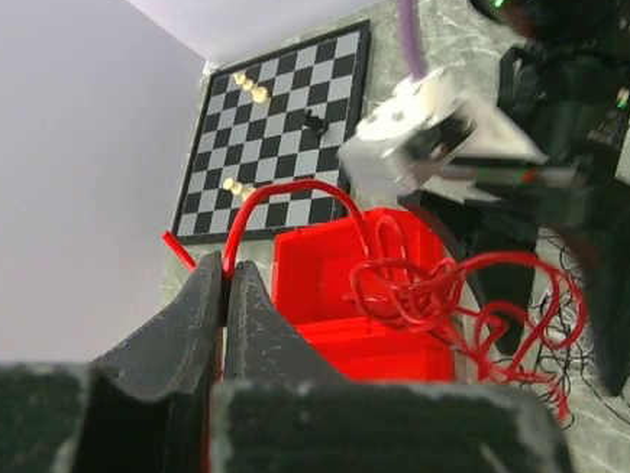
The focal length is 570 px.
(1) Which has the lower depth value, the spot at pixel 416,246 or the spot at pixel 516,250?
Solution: the spot at pixel 516,250
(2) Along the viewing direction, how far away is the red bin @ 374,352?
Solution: 0.603 m
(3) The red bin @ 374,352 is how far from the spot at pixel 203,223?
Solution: 0.356 m
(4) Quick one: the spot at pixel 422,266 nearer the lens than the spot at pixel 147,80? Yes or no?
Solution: yes
